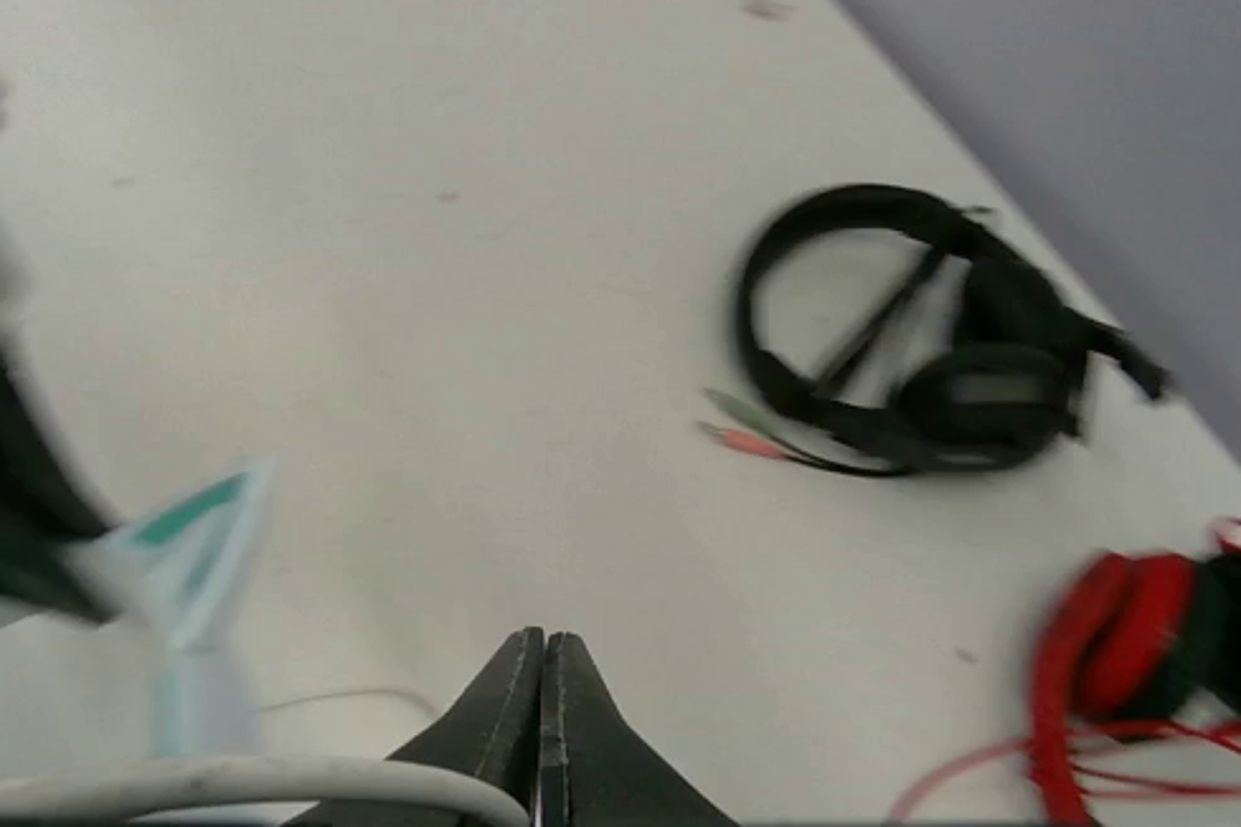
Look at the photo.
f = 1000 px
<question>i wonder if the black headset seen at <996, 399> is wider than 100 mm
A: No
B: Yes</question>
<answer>B</answer>
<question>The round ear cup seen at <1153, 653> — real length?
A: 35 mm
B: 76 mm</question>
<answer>B</answer>
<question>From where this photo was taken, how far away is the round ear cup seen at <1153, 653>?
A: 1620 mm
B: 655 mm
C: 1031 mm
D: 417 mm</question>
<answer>D</answer>
